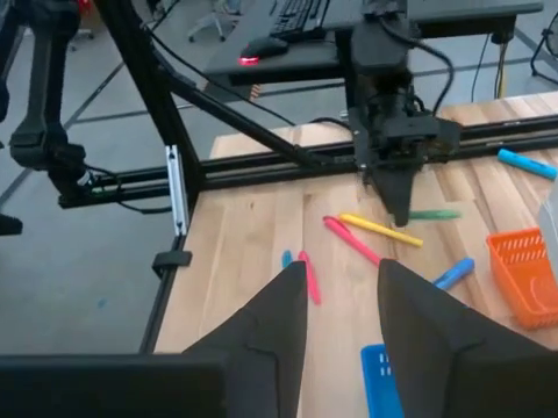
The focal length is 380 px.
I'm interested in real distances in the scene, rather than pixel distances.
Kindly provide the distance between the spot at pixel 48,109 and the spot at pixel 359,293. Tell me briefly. Best guess: 23.7 inches.
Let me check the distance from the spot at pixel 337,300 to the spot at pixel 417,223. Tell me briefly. They're about 7.1 inches apart.
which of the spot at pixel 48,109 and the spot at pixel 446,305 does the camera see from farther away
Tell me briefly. The spot at pixel 48,109 is the more distant one.
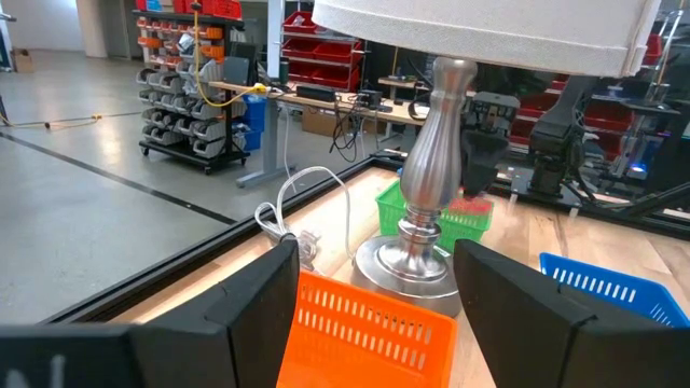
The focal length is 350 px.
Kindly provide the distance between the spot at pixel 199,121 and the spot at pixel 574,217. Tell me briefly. Best guess: 101.3 inches.
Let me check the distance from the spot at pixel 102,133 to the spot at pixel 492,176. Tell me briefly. They're about 149.2 inches apart.
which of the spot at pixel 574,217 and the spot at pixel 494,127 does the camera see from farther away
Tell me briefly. The spot at pixel 574,217 is the more distant one.
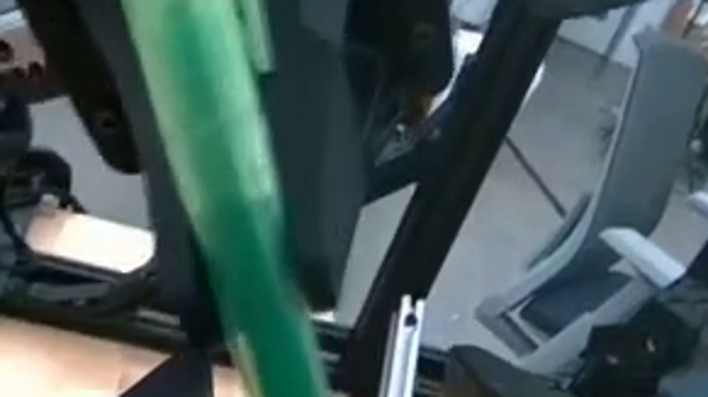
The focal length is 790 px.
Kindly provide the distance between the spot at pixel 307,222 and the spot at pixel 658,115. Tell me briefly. Best guess: 72.0 inches.
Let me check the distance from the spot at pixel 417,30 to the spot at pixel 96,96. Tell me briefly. They're about 2.5 inches apart.
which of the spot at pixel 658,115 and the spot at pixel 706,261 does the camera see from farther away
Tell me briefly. The spot at pixel 658,115 is the more distant one.
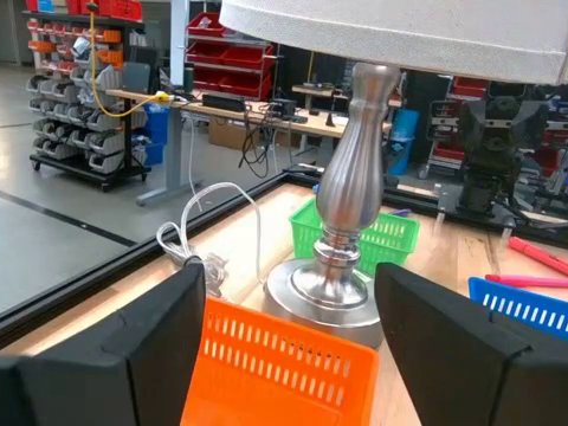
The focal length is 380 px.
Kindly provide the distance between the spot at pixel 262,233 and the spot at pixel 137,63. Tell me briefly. Best guess: 82.8 inches.
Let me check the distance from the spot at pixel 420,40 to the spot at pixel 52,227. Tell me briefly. They're about 88.9 inches apart.
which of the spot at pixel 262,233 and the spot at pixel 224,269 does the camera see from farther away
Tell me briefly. The spot at pixel 262,233 is the more distant one.
